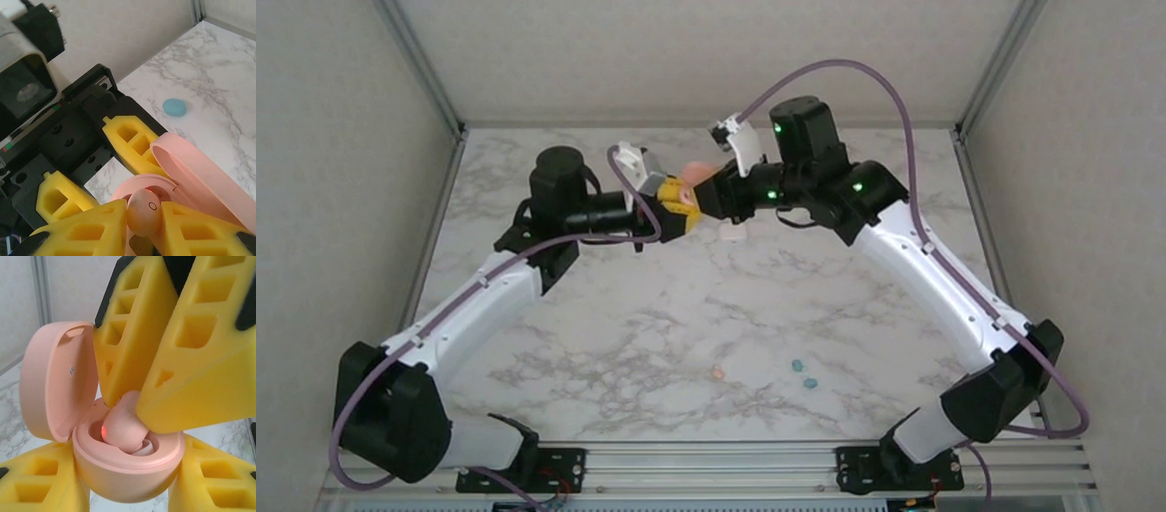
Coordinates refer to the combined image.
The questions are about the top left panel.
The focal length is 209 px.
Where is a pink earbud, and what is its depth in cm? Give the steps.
Pixel: (143, 211)
Opposite edges: (144, 189), (144, 236)
Size in pixels = 236 - 189 = 47 px
Physical size: about 2.0 cm
Depth = focal length * physical size / size in pixels = 209 * 2.0 / 47 = 8.9 cm
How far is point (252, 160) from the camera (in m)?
0.409
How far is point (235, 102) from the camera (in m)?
0.494
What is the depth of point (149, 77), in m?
0.650
